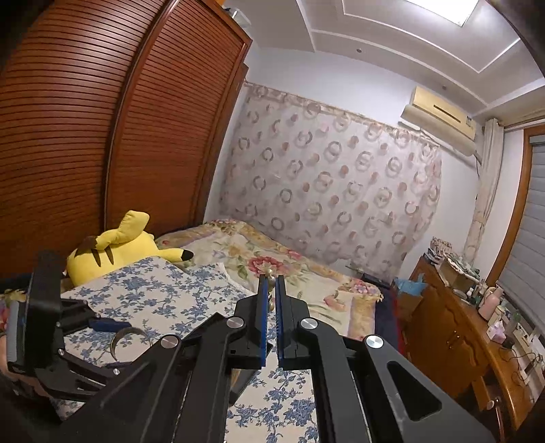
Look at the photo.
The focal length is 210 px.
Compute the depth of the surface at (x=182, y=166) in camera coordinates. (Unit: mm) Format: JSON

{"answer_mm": 1155}

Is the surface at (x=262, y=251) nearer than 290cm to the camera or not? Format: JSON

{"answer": true}

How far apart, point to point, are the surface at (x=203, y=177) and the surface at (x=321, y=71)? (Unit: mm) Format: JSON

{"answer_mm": 1727}

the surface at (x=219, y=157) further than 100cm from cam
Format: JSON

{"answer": true}

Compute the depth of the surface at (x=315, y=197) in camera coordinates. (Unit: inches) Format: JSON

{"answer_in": 82.5}

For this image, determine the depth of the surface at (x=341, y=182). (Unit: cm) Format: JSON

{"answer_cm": 198.2}

